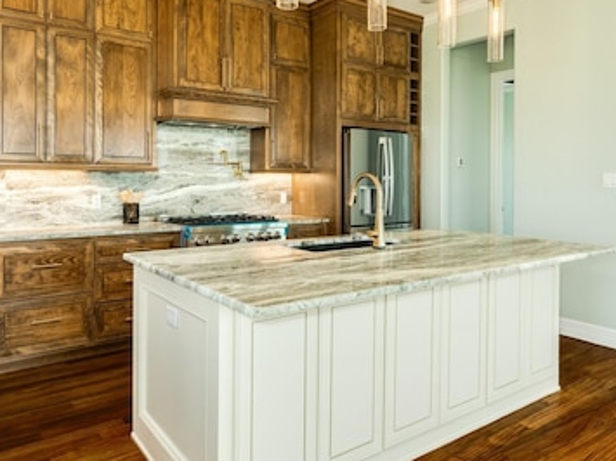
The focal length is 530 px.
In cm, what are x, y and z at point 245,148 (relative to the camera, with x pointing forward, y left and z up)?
(470, 56, 75)

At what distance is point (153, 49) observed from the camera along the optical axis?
3.85 metres

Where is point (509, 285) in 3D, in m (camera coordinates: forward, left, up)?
(2.69, -1.01, -0.26)

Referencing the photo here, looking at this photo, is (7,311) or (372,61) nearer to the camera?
(7,311)

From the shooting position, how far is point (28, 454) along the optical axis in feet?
7.95

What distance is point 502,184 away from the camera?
17.7ft

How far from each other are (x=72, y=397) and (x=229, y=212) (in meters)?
2.06

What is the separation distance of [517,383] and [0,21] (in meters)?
3.71

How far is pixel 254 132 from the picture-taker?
464 cm

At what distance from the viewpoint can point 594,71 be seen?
3.70 meters

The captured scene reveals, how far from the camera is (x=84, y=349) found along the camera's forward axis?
357 centimetres

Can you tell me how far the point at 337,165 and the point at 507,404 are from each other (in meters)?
2.32

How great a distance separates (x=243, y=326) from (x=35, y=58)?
2.67 meters

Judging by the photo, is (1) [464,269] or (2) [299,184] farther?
(2) [299,184]

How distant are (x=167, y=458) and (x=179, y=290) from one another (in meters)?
0.70

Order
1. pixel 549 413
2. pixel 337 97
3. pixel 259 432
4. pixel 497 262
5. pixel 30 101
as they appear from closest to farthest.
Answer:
1. pixel 259 432
2. pixel 497 262
3. pixel 549 413
4. pixel 30 101
5. pixel 337 97

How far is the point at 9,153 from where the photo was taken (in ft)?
11.0

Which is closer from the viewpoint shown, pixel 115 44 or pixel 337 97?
pixel 115 44

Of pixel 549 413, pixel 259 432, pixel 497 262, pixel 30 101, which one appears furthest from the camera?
pixel 30 101

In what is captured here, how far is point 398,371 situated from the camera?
2.24m

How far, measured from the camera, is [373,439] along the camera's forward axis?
2.20 m

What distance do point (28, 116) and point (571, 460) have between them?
3579 mm

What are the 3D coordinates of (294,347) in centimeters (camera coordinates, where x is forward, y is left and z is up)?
(190, 5, -40)
